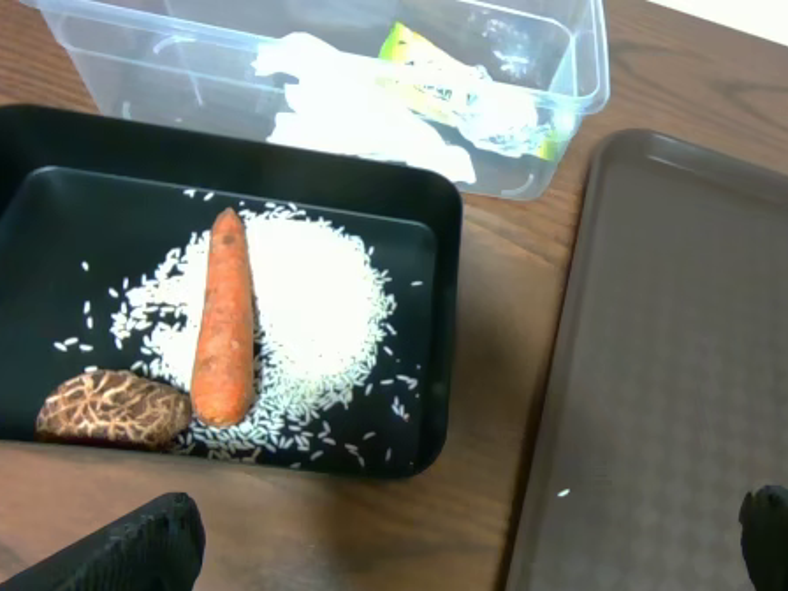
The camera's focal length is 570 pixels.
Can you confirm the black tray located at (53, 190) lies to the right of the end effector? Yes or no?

No

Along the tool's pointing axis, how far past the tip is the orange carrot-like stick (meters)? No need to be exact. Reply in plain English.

The fingertips would come level with the orange carrot-like stick after a forward move of 0.18 m.

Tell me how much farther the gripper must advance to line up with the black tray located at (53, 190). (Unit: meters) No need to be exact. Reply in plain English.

Depth-wise, along the approach, the black tray located at (53, 190) lies in front of the fingers by 0.26 m.

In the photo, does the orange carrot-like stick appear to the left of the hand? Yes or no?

Yes

